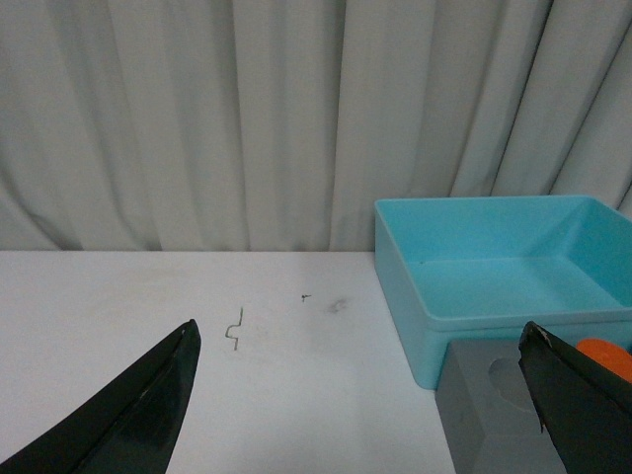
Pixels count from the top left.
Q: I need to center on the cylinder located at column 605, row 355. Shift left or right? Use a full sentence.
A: The cylinder located at column 605, row 355 lies to the gripper's right.
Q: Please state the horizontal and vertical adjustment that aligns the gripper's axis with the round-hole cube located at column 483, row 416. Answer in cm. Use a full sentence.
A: In the end effector's frame, pointing the fingers straight at the round-hole cube located at column 483, row 416 calls for a shift of 11.0 cm right and 17.6 cm down.
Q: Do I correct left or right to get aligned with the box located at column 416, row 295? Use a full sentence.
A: Horizontally, the box located at column 416, row 295 is offset from the gripper to the right.
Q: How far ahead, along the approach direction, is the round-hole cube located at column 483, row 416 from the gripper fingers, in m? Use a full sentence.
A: The round-hole cube located at column 483, row 416 lies ahead of the gripper tips, along the gripper axis, by 0.101 m.
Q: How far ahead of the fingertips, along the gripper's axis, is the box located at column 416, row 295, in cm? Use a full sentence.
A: Projected onto the approach axis, the distance from the fingertips to the box located at column 416, row 295 comes to 21.3 cm.
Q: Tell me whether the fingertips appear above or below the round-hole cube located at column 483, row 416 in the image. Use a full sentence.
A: The fingertips appear above the round-hole cube located at column 483, row 416 in the image.
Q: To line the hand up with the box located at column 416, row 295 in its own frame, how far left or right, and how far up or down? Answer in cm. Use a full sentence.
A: In the gripper frame, pointing the fingers straight at the box located at column 416, row 295 calls for a shift of 8.4 cm right and 15.5 cm down.
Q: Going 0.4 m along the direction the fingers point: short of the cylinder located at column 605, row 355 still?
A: no
